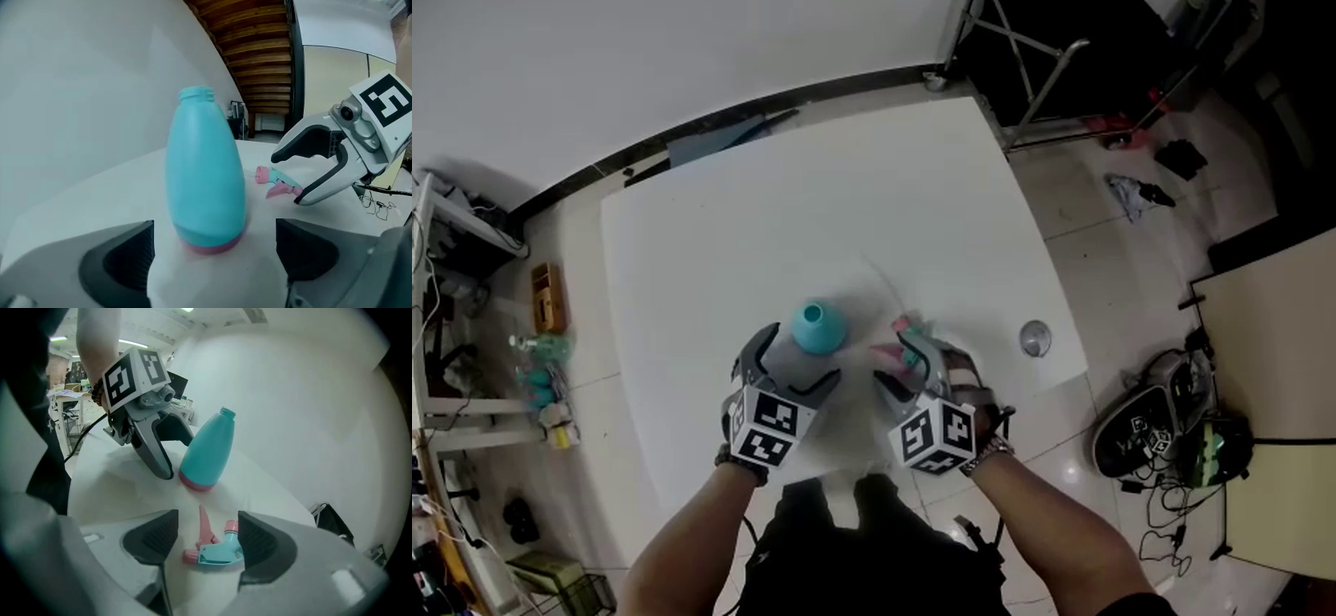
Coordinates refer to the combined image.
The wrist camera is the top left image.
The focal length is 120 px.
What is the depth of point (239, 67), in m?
1.918
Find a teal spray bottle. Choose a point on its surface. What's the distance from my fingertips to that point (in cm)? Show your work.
Where the fingertips would meet: pixel (226, 219), depth ≈ 11.0 cm
Teal spray bottle: pixel (203, 177), depth ≈ 8.7 cm
Forward = object depth - fingertip depth = 8.7 - 11.0 = -2.3 cm
Right of the fingertips ≈ -1.9 cm
Down from the fingertips ≈ -4.4 cm
Straight-line distance = √(forward² + right² + down²) = √((-2.3)² + (-1.9)² + (-4.4)²) = 5.3 cm
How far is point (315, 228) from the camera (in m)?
0.065
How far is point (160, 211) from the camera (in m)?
0.167
